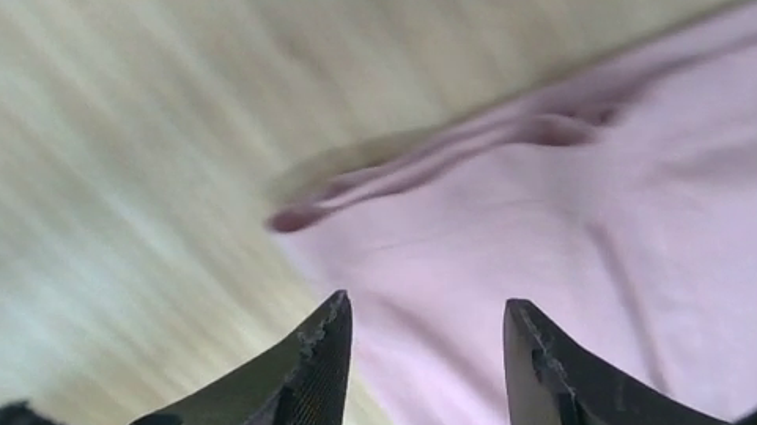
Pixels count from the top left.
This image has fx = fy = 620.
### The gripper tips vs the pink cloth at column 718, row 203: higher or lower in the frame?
lower

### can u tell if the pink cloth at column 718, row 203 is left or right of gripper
right

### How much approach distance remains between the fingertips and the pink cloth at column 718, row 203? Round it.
2 in

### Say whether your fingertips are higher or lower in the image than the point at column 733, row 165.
lower

